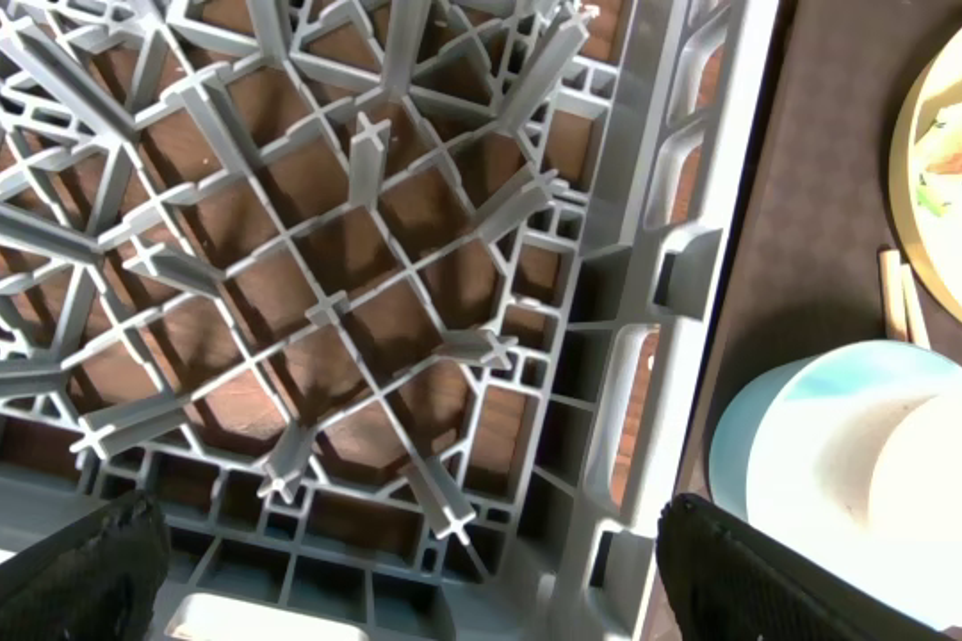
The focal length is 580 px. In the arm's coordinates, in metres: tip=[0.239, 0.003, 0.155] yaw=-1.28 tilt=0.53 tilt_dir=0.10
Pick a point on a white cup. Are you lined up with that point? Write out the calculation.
White cup: pixel (921, 481)
Spot straight below the gripper: (363, 420)
Gap right in the image ≈ 0.176 m
Gap up in the image ≈ -0.010 m
Image right, in the arm's axes = (cos(yaw), sin(yaw)) = (cos(-1.28), sin(-1.28)) = (0.287, -0.958)
Image up, in the arm's axes = (-sin(yaw), cos(yaw)) = (0.958, 0.287)
Move = gap right * image right + gap up * image up = 0.176 * (0.287, -0.958) + (-0.010) * (0.958, 0.287) = (0.041, -0.171) m
New position = tip + move = (0.239, 0.003) + (0.041, -0.171) = (0.280, -0.168) m
Distance to move = sqrt(0.041^2 + (-0.171)^2) = 0.176 m
Lined up (within 0.02 m)? 0.176 >= 0.02, so no
